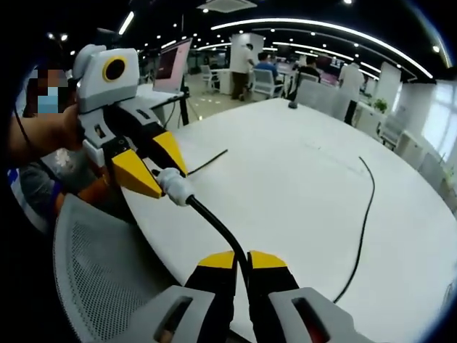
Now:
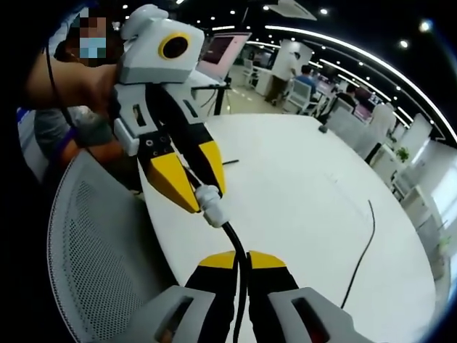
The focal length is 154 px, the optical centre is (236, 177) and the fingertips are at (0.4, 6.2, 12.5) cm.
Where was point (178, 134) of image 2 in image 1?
[135, 136]
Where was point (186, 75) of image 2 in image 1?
[133, 90]
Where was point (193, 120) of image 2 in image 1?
[145, 121]
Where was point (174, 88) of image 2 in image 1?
[127, 103]
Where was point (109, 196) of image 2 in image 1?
[104, 228]
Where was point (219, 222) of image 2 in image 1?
[182, 197]
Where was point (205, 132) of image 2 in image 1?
[158, 127]
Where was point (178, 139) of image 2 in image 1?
[136, 140]
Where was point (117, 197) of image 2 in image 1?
[112, 228]
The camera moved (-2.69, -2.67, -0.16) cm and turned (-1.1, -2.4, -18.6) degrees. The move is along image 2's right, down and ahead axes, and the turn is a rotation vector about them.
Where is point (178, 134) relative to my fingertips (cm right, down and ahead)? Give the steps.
In image 1: (135, 136)
Lens distortion: too large to triangulate
Depth by eye: about 13.1 cm
Right of the camera: about -5.3 cm
Down from the camera: about -3.9 cm
Offset = (right, down, depth) - fingertips = (-5.3, -3.9, 13.1) - (0.4, 6.2, 12.5) = (-5.7, -10.1, 0.6) cm
Between the fingers? no
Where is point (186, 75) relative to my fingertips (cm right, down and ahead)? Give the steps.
In image 1: (133, 90)
Lens distortion: too large to triangulate
Depth by eye: about 13.4 cm
Right of the camera: about -5.5 cm
Down from the camera: about -11.1 cm
Offset = (right, down, depth) - fingertips = (-5.5, -11.1, 13.4) - (0.4, 6.2, 12.5) = (-5.9, -17.3, 0.9) cm
Between the fingers? no
